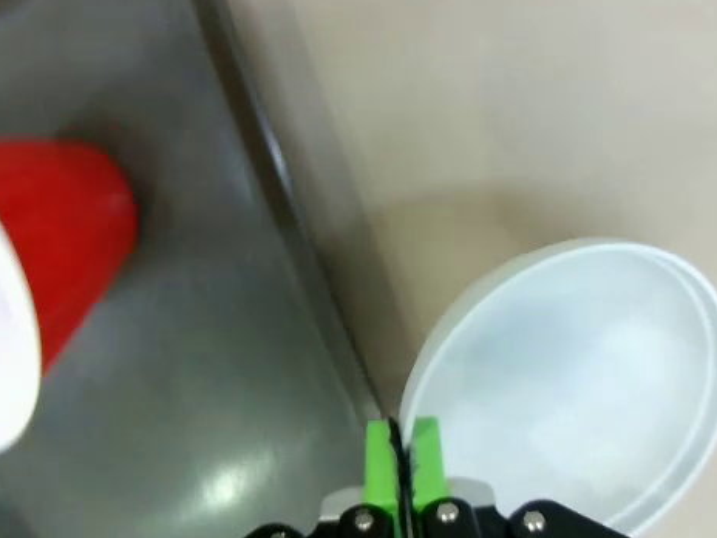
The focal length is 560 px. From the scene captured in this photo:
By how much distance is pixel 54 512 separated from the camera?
0.931 feet

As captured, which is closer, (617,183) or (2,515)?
(617,183)

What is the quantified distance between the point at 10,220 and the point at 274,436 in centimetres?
17.0

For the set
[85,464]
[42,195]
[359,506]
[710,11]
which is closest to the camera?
[359,506]

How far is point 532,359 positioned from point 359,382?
8.6 centimetres

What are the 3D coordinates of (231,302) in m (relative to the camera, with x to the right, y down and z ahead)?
(-0.053, 0.014, 0.231)

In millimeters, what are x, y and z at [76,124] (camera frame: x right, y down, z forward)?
(-114, -57, 201)

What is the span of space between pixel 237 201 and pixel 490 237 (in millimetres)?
102

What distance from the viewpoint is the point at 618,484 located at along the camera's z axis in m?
0.186

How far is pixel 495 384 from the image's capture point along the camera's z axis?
0.604 feet

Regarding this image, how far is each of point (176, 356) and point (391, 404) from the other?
9.9cm

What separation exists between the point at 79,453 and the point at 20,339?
179mm

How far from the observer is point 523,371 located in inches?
7.23

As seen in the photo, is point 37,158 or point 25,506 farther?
point 25,506

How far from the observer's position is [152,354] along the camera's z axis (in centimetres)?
24.1

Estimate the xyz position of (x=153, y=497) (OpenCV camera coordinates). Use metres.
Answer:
(-0.111, 0.124, 0.274)

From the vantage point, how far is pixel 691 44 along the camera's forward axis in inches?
7.70

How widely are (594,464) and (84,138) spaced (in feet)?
0.769

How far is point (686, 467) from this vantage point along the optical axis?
0.176m

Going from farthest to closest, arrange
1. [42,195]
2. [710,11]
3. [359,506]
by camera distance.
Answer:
[710,11]
[42,195]
[359,506]

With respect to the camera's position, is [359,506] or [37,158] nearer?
[359,506]

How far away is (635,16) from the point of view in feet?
0.626

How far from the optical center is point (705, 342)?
0.169 metres
